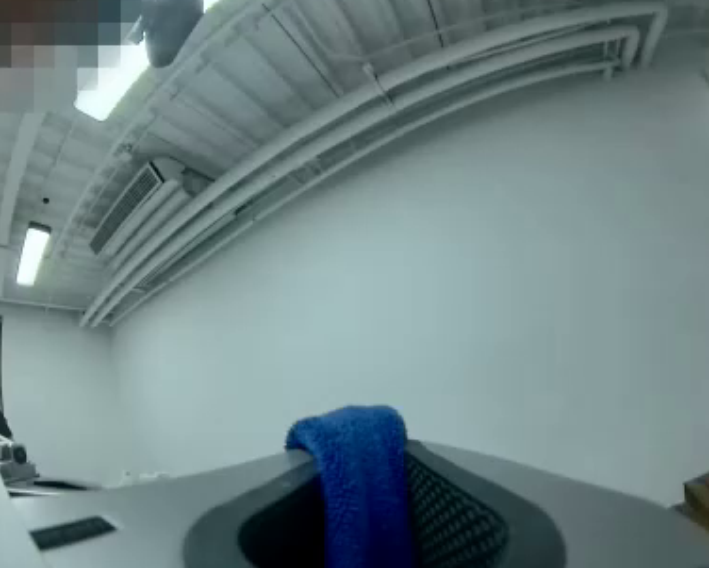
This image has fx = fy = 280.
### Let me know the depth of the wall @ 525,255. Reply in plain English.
Roughly 4.1 feet.

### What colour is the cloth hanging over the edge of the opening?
Bright blue

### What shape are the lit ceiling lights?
Long and rectangular

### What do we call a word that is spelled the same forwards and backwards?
A word that reads the same in both directions is called a palindrome.

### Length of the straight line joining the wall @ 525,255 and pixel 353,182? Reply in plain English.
Close to 3.7 feet.

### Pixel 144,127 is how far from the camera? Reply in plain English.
Pixel 144,127 sits about 4.9 feet away.

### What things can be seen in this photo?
There is a cloth draped over a dark opening in a grey surface, plain walls, ceiling pipes, lit lights and a vented unit near the ceiling.

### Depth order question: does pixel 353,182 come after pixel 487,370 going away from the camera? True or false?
True

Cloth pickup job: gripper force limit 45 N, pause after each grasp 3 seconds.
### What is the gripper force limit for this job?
The gripper force limit is 45 N.

